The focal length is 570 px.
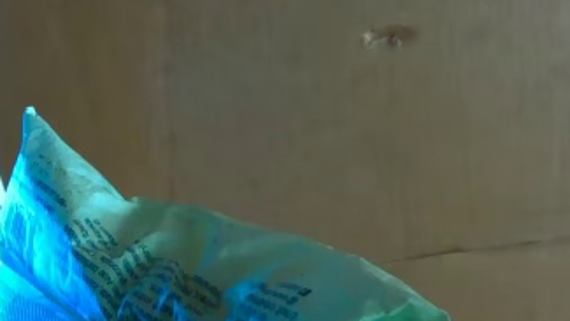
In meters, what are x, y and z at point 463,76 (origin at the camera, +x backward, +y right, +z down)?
(-0.232, 0.070, -0.033)

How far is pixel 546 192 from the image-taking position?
24.7cm

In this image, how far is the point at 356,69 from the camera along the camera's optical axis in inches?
9.03

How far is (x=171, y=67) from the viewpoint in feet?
0.741

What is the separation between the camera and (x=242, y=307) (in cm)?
8.7

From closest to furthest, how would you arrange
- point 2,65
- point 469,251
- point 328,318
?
point 328,318 → point 2,65 → point 469,251

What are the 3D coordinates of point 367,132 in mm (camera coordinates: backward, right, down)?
(-236, 33, -11)

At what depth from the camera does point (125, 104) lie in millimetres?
229

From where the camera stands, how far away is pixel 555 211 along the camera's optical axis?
249 mm

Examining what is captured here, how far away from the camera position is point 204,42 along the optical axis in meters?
0.224

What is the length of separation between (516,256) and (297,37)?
136mm

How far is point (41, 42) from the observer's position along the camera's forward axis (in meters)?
0.221

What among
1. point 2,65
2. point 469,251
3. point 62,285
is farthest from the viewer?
point 469,251

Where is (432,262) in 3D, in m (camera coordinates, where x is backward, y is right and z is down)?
(-0.252, 0.065, 0.045)

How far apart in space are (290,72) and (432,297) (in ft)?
0.391

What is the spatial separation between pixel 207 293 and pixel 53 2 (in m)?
0.168

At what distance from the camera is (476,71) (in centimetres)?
23.2

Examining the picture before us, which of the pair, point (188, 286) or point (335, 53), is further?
point (335, 53)

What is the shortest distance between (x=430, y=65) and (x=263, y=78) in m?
0.066

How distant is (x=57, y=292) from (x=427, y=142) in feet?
0.559

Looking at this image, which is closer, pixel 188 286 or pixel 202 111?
pixel 188 286

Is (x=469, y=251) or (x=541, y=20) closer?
(x=541, y=20)

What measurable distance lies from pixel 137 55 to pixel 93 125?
1.34 inches
